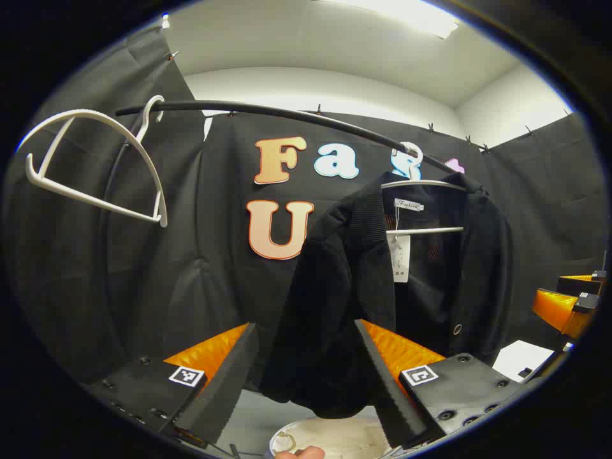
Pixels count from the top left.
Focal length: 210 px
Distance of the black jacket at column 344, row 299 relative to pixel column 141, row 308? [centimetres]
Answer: 76.3
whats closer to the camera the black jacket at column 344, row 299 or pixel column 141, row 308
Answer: black jacket at column 344, row 299
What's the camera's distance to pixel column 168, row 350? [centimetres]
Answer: 57.7
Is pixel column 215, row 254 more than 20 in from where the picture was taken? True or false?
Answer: true
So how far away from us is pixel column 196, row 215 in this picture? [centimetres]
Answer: 91.6
